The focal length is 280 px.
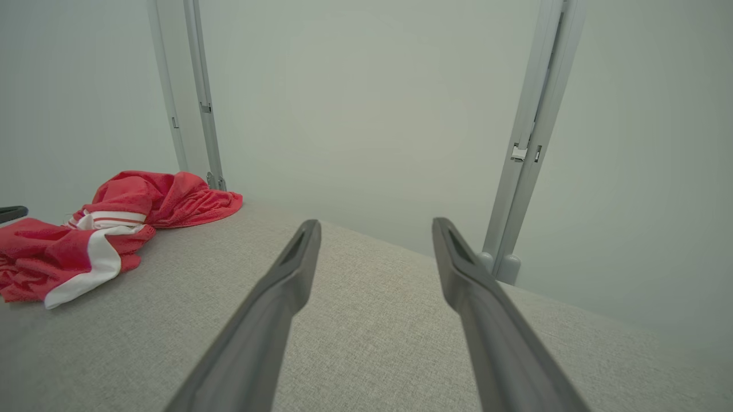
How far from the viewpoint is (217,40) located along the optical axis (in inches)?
32.85

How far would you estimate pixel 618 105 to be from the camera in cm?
46.3

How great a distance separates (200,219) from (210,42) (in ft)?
2.288

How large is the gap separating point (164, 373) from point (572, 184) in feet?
2.166

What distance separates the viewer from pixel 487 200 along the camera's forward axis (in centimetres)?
60.8

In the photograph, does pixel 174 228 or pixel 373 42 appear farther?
pixel 373 42

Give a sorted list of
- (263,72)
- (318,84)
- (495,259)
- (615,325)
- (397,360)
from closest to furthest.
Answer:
(397,360), (615,325), (495,259), (318,84), (263,72)

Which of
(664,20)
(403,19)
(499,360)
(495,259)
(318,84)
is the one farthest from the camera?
(318,84)

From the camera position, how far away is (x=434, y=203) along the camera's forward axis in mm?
667

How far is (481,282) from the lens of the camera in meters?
0.076

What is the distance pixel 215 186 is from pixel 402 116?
775 mm

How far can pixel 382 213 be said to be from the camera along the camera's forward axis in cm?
74.8

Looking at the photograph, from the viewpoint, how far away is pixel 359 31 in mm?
621

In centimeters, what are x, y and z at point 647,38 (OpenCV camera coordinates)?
(43.8, -26.1, 41.9)

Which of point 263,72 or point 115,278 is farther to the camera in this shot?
point 263,72

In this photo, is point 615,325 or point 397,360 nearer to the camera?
point 397,360

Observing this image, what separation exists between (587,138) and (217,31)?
0.985m

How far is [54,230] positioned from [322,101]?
56.9cm

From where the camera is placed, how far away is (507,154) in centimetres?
56.1

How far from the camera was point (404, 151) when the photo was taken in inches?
26.11

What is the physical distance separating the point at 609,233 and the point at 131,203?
783mm

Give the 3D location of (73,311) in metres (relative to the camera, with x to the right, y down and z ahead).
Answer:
(-0.297, 0.108, 0.269)

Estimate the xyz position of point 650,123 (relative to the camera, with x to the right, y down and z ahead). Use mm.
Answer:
(467, -134, 450)
